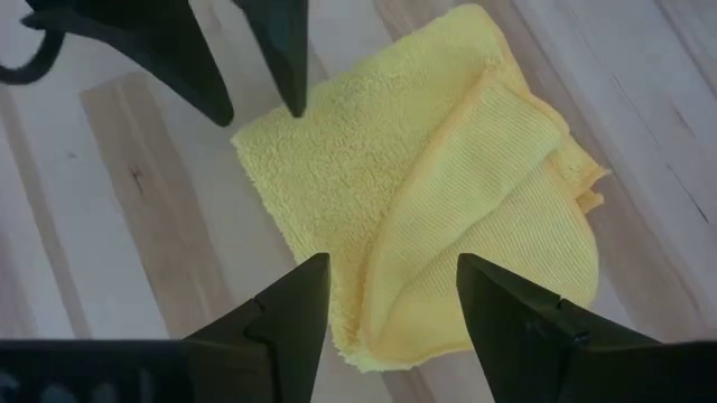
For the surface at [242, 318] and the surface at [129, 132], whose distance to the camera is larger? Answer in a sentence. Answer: The surface at [129, 132] is deeper.
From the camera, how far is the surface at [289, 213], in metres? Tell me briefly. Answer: Maybe 0.188 meters.
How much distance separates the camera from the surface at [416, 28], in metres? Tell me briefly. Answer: Roughly 0.214 meters from the viewpoint.
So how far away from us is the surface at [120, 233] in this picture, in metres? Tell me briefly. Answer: Maybe 0.192 meters.
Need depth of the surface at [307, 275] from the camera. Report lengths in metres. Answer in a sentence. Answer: Its depth is about 0.087 meters.
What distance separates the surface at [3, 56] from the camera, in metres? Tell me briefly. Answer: Approximately 0.207 meters.
